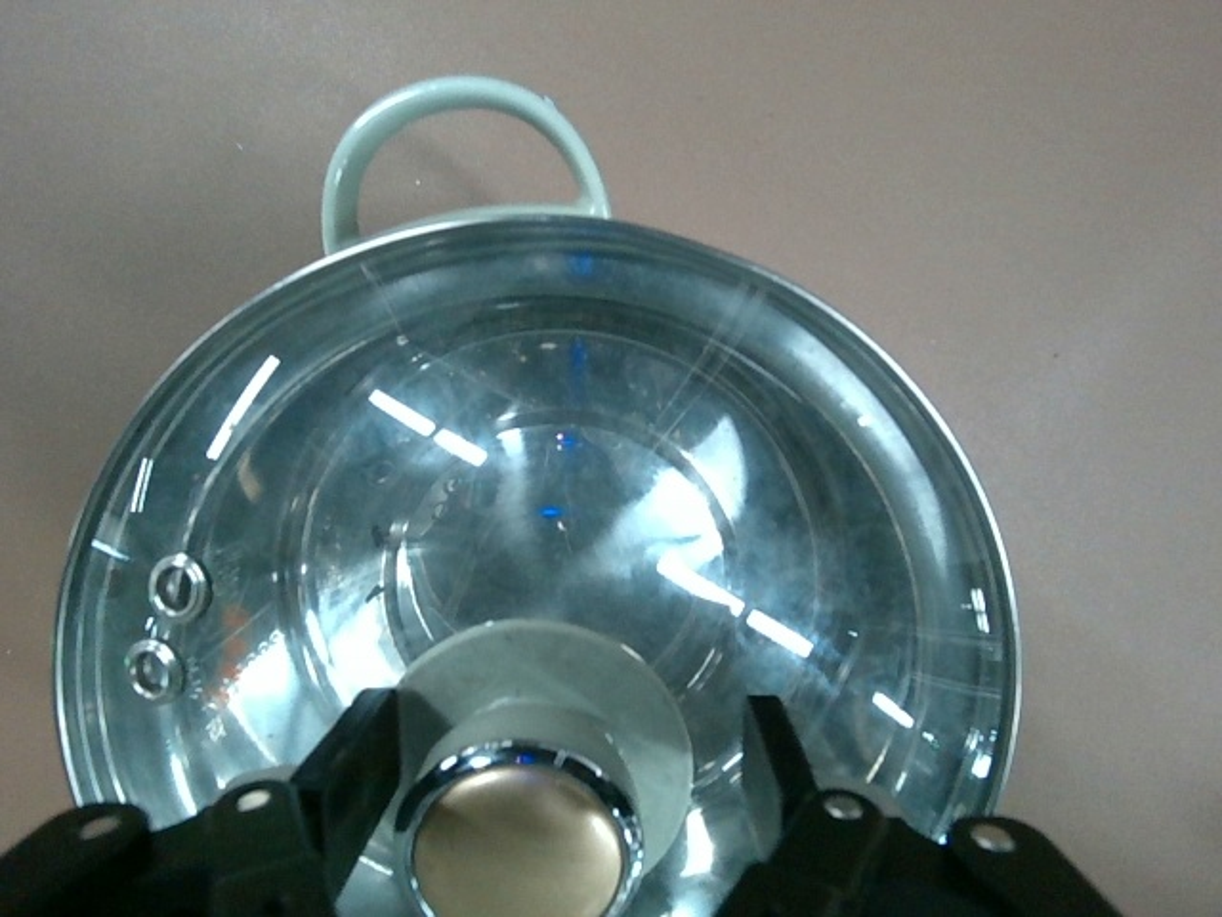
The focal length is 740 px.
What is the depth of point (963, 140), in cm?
29.6
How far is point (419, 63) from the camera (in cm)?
28.4
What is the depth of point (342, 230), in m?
0.180
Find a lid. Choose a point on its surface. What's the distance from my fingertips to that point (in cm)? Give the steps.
Where the fingertips would meet: at (570, 746), depth ≈ 16.4 cm
Lid: at (596, 425), depth ≈ 26.9 cm
Forward = object depth - fingertip depth = 26.9 - 16.4 = 10.5 cm
Right of the fingertips ≈ 0.3 cm
Down from the fingertips ≈ -7.7 cm
Total distance = √(forward² + right² + down²) = √(10.5² + 0.3² + (-7.7)²) = 13.0 cm
